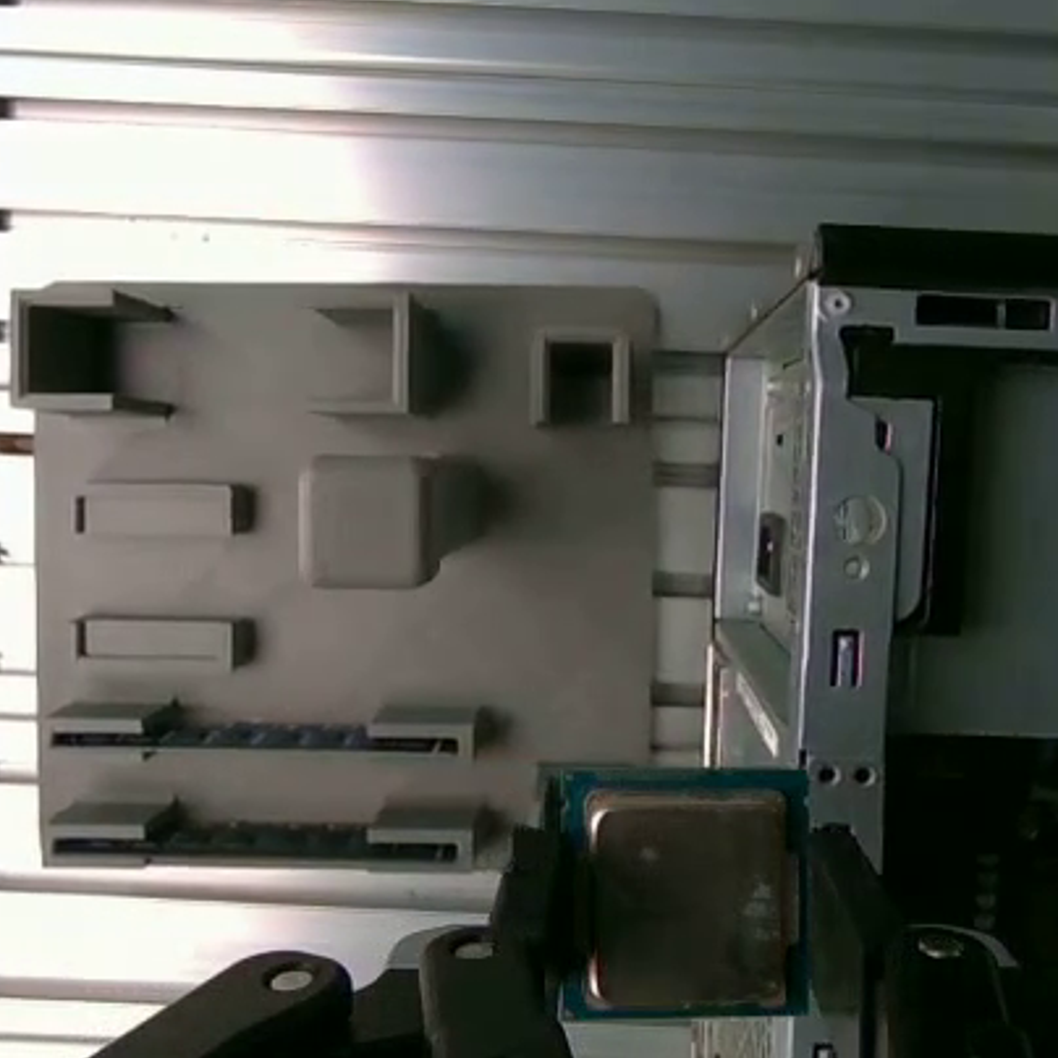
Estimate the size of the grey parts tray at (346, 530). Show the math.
True span ≈ 21.6 cm
Opposite edges: (40, 577), (650, 577)
Span in the image = 650 − 40 = 610 px
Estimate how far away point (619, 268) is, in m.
0.369
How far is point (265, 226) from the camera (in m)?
0.368
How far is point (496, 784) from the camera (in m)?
0.368
